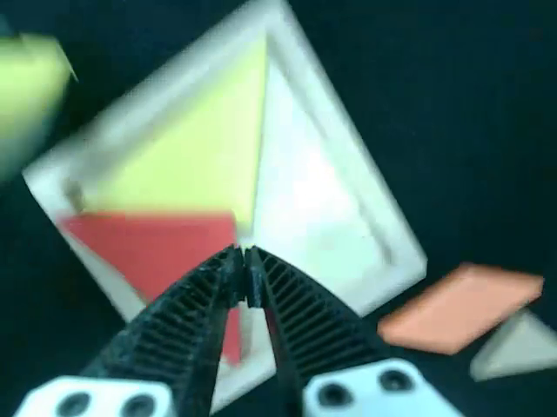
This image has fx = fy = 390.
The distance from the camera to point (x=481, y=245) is 7 inches.
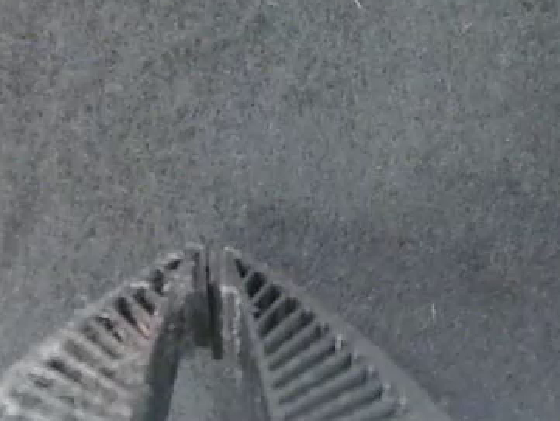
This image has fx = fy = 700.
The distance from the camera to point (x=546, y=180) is 7 inches.
